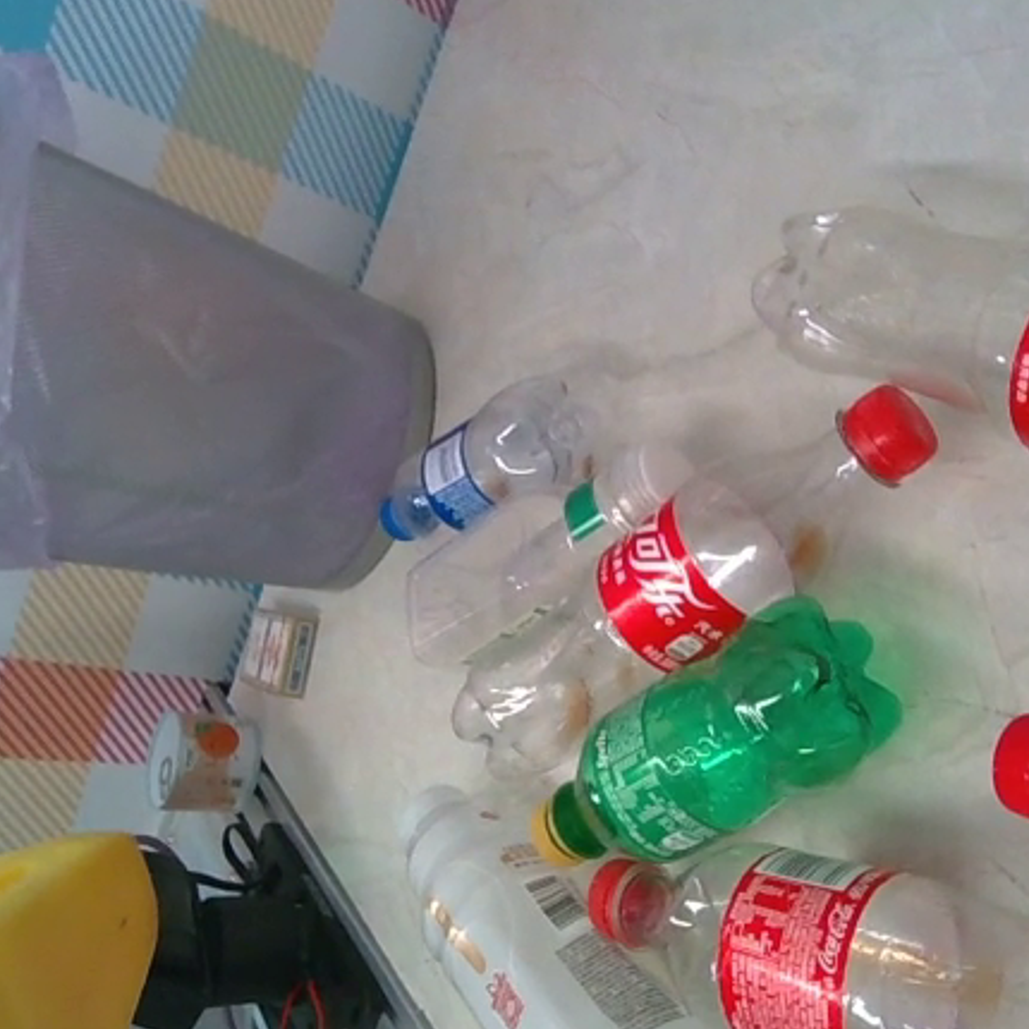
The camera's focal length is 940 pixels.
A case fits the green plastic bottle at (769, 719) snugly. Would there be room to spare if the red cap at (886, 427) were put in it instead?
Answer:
yes
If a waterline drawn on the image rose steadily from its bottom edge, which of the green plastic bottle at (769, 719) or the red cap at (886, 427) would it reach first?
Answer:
the green plastic bottle
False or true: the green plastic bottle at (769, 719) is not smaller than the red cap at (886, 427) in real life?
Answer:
true
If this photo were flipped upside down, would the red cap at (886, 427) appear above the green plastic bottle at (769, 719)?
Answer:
no
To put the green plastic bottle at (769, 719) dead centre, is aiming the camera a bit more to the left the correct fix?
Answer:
no
